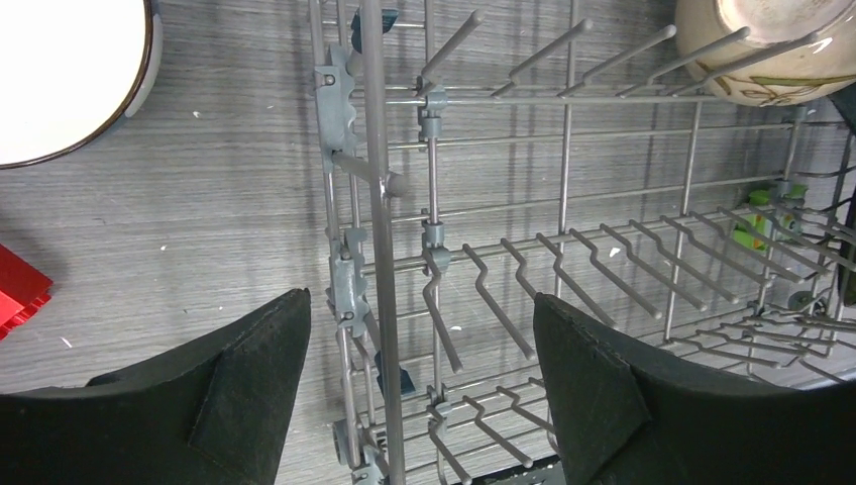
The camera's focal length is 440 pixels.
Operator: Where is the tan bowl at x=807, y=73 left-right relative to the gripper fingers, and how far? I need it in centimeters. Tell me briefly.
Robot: I'd say 19.8 centimetres to the right.
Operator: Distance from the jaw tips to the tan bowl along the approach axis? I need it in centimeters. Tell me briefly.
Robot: 12.8 centimetres in the pointing direction.
